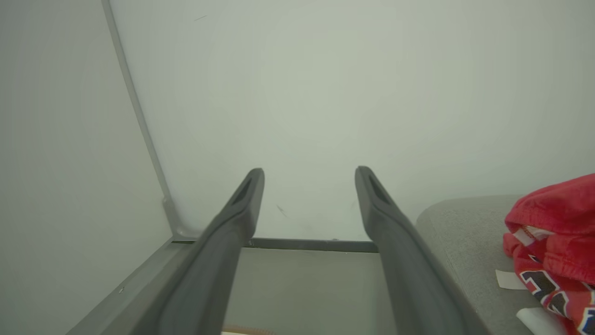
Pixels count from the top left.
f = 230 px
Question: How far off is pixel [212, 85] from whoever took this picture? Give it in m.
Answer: 0.801 m.

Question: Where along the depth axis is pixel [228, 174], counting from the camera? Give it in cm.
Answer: 94.1 cm.

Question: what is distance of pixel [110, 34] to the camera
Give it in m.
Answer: 0.810 m.

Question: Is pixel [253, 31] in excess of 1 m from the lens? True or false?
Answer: False.

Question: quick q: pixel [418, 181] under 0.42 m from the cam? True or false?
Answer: False.

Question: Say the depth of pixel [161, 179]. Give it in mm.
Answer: 1031 mm.

